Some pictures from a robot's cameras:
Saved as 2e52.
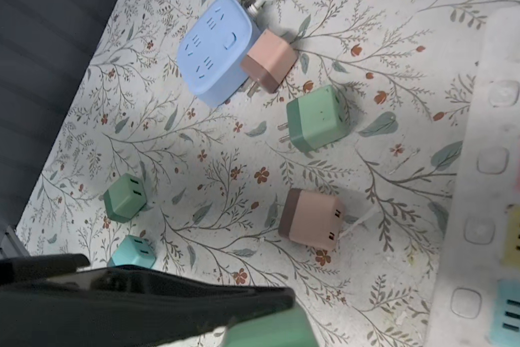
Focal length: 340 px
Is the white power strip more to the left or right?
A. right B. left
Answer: A
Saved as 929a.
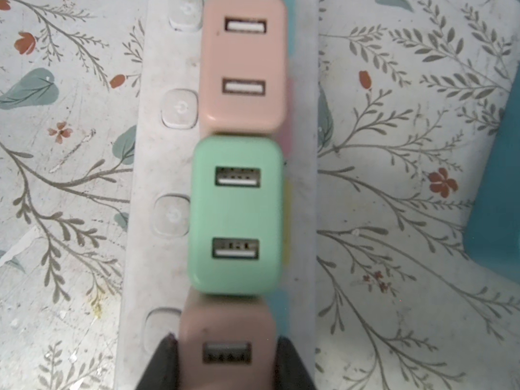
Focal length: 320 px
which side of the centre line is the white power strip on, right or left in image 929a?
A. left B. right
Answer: A
